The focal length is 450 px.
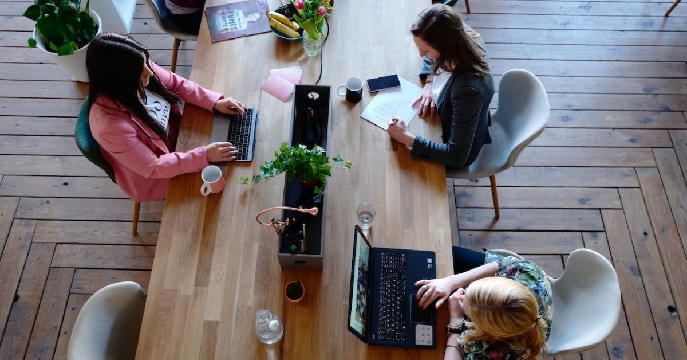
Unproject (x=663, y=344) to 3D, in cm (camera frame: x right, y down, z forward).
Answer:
(172, 89, 244)

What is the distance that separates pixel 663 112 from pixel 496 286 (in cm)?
261

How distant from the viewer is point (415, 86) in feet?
7.34

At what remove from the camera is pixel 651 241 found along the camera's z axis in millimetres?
2744

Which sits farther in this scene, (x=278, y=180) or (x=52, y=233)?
(x=52, y=233)

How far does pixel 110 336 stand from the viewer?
1646 mm

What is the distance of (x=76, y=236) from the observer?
2.73 metres

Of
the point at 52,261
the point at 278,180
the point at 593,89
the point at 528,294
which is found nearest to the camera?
the point at 528,294

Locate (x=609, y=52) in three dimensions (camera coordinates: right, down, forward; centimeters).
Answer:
(206, -98, 350)

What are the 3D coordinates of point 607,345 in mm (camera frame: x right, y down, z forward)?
(1423, 889, 2439)

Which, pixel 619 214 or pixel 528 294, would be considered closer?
pixel 528 294

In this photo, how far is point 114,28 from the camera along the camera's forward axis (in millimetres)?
3330

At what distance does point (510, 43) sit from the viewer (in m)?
3.53

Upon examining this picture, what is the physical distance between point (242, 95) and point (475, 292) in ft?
4.61

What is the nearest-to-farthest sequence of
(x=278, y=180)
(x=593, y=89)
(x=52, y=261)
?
(x=278, y=180), (x=52, y=261), (x=593, y=89)

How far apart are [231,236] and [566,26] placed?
10.5 feet

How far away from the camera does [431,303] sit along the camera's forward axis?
1.69 m

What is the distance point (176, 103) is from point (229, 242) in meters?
0.92

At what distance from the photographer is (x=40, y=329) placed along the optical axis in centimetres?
246

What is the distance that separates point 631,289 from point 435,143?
158 centimetres

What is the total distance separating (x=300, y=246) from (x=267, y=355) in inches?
15.6

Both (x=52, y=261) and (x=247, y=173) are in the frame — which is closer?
(x=247, y=173)

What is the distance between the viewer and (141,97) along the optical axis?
6.61 feet
